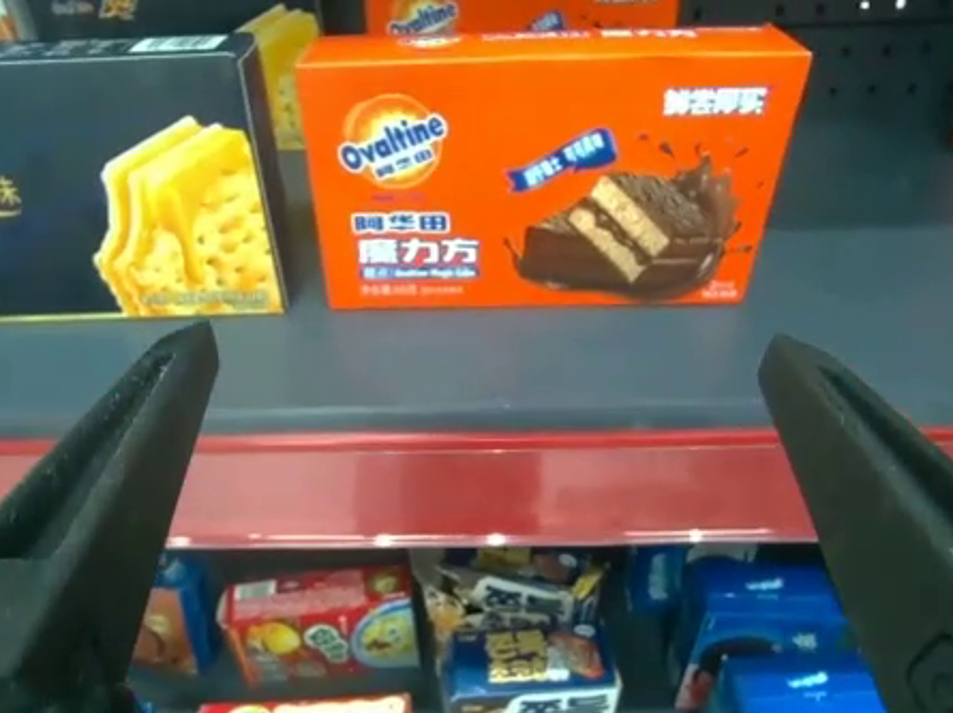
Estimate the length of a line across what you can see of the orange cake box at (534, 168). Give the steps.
Actual size ≈ 17.4 cm
Opposite edges: (311, 173), (780, 164)
Size in pixels = √((780 − 311)² + (173 − 164)²) = 469 px
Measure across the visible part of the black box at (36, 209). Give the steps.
Actual size ≈ 10.9 cm
Opposite edges: (31, 44), (40, 315)
Size in pixels = √((40 − 31)² + (315 − 44)²) = 271 px
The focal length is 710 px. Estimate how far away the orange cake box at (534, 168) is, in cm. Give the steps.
Distance = focal length × actual size ÷ size in pixels = 710 × 17.4 ÷ 469 = 26.3 cm
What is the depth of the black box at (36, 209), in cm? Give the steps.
Distance = focal length × actual size ÷ size in pixels = 710 × 10.9 ÷ 271 = 28.6 cm
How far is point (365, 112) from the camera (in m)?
0.248
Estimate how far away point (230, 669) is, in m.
0.612
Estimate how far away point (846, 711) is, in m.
0.457
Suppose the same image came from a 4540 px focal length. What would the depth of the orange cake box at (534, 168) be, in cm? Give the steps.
Distance = focal length × actual size ÷ size in pixels = 4540 × 17.4 ÷ 469 = 168.4 cm
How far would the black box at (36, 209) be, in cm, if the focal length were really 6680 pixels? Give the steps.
Distance = focal length × actual size ÷ size in pixels = 6680 × 10.9 ÷ 271 = 268.7 cm
